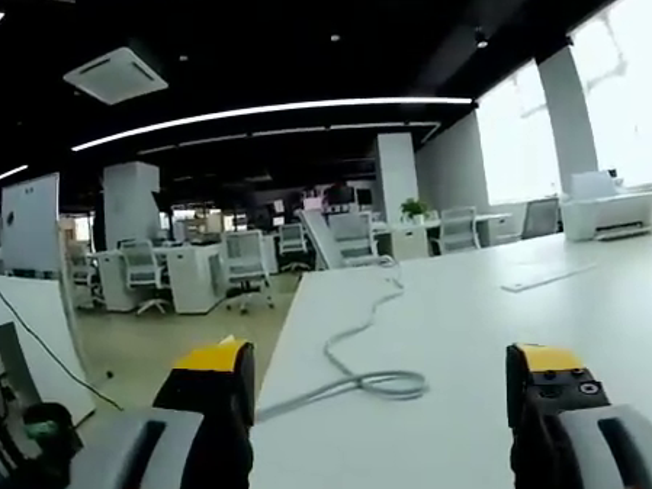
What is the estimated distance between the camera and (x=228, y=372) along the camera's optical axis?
3.67 inches

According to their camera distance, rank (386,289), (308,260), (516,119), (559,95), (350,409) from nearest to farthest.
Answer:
(350,409) → (386,289) → (559,95) → (516,119) → (308,260)

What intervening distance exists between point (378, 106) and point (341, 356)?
4808 mm

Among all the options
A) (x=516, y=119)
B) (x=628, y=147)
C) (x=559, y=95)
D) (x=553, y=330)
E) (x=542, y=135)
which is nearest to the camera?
(x=553, y=330)

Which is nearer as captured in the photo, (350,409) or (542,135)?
(350,409)

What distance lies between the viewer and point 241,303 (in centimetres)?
342.4

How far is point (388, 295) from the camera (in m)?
0.688

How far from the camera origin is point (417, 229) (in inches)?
125.38

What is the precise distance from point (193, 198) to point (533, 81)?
17.438 feet

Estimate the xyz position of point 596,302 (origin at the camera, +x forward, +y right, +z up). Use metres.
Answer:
(0.345, 0.427, -0.114)

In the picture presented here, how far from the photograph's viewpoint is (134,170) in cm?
490.7

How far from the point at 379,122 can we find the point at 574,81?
3.565m

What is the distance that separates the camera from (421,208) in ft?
11.973

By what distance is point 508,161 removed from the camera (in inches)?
142.16

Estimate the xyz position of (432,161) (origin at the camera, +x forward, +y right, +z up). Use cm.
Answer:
(590.6, 219.1, 170.9)

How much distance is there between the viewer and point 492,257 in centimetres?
91.1

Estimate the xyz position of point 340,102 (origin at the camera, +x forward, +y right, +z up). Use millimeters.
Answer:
(3868, 158, 1940)

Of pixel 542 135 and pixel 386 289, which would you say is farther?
pixel 542 135

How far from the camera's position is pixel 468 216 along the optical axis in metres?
3.126

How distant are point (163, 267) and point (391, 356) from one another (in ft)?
11.622

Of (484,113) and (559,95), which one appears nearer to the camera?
(559,95)

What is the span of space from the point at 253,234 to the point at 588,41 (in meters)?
4.196

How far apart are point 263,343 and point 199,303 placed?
128.0 centimetres
